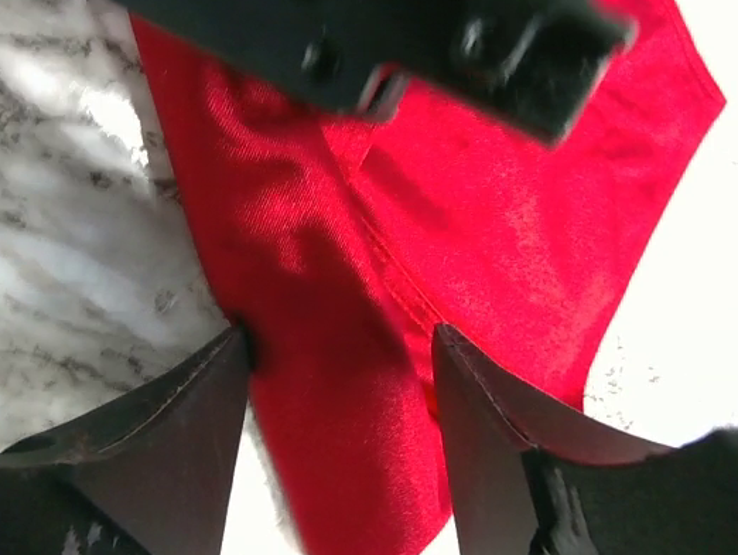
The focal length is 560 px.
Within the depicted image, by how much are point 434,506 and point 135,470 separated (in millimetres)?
129

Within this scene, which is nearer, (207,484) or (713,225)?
(207,484)

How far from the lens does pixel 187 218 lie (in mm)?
135

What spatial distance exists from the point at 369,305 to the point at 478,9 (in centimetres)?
10.8

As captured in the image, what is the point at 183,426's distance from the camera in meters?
0.10

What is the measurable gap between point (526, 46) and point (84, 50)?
10.4 cm

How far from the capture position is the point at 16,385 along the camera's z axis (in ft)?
0.41

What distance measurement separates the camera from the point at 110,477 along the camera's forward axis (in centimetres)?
6.9

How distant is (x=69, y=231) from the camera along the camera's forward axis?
0.12 meters

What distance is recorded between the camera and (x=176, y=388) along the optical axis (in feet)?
0.33

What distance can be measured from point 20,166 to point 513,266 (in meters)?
0.16

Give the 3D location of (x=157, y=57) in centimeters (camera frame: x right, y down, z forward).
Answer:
(-4.6, -4.8, 11.9)

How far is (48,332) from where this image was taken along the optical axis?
0.412 ft

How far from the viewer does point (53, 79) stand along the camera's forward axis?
4.43 inches

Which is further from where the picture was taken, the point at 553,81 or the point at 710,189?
the point at 710,189

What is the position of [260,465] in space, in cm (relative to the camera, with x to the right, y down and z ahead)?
(-3.3, 5.7, 17.0)

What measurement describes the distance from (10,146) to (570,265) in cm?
19.7

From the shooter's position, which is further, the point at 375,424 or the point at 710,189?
the point at 710,189

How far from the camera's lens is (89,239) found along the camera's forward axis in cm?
12.5

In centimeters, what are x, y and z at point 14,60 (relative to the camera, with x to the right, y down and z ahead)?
(-7.1, -4.3, 10.8)

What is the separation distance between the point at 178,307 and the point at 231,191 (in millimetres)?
35

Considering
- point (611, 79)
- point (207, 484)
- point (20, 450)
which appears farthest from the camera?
point (611, 79)

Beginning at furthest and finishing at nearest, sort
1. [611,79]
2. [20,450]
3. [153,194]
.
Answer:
1. [611,79]
2. [153,194]
3. [20,450]
